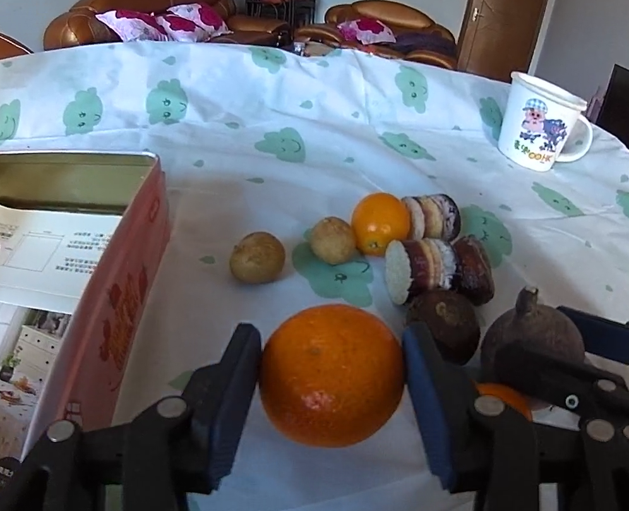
(1) distance the open pink tin at [115, 309] and the cloud-print tablecloth at [279, 107]
A rough figure will do. Reply in plain English.
Solution: approx 31 cm
(2) Which one is more in the foreground, the cloud-print tablecloth at [279, 107] or the open pink tin at [115, 309]? Reply in plain English.
Solution: The open pink tin is nearer the lens.
(3) How far from the camera would you say pixel [283, 234] is? A rough figure will do. Reply in plain English.
Solution: Depth: 23 cm.
(4) which one closer to camera, pixel [387, 472] or the white cartoon mug at [541, 132]? Reply in plain English.
Solution: Pixel [387, 472] is closer.
(5) Who's farther from the camera here, pixel [379, 257] or pixel [495, 160]? Reply in plain English.
Solution: The more distant is pixel [495, 160].
(6) checking depth order, pixel [77, 102] or pixel [606, 126] nearer the camera? Reply in plain English.
Solution: Pixel [77, 102] is the nearer one.
(7) Could you tell me how far apart pixel [283, 234] and the white cartoon mug at [541, 132] really are? A rough figure will do. Reply in plain English.
Solution: 32 cm or so.
(8) How far is pixel [386, 271] from me, looking through this camera? A rough figure will do. Reply in plain English.
Solution: Close to 21 cm.
